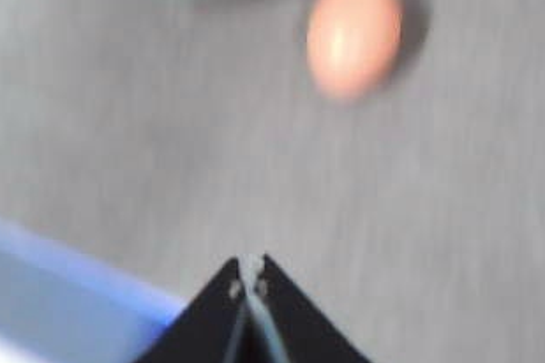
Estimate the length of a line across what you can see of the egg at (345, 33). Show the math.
True size ≈ 4.2 cm
Edges: (307, 33), (399, 33)
Size in pixels = 399 − 307 = 92 px
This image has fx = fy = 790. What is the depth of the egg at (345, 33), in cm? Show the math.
Distance from the camera = focal length × true size / size in pixels = 790 × 4.2 / 92 = 36.1 cm
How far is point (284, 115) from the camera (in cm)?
39.6
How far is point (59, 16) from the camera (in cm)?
47.1
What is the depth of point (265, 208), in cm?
38.2
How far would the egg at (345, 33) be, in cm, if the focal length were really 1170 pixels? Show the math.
Distance from the camera = focal length × true size / size in pixels = 1170 × 4.2 / 92 = 53.4 cm
